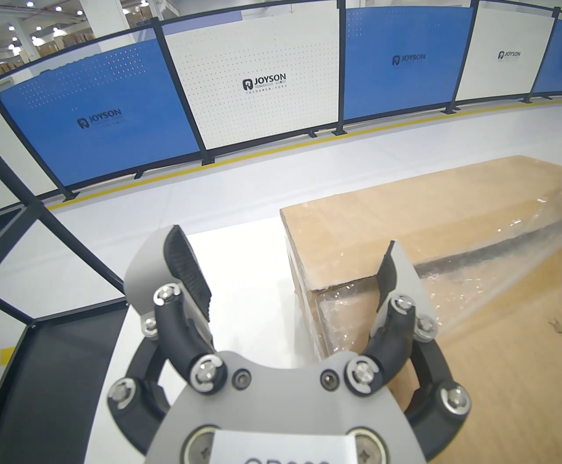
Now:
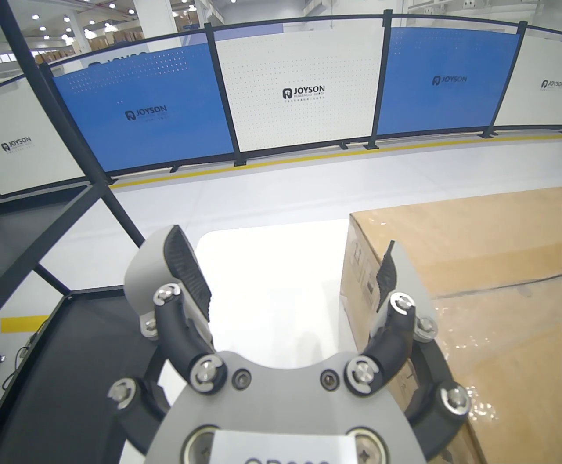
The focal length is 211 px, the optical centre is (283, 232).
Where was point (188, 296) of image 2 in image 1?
on the gripper
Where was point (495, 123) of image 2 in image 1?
[456, 98]
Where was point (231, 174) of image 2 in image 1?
[199, 174]
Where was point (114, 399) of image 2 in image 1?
on the gripper
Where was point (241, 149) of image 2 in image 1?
[207, 147]
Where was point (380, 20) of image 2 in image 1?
[334, 2]
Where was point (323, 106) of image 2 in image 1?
[287, 95]
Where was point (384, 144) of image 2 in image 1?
[352, 129]
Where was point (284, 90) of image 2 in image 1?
[244, 81]
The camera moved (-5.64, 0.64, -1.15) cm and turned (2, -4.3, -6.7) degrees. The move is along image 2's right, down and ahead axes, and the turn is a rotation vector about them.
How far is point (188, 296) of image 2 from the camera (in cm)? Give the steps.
In image 1: it moves with the camera, so can't triangulate
Depth ≈ 7.8 cm
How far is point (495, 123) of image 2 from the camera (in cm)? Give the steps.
In image 1: (456, 98)
Lens distortion: too large to triangulate
Depth ≈ 219.8 cm
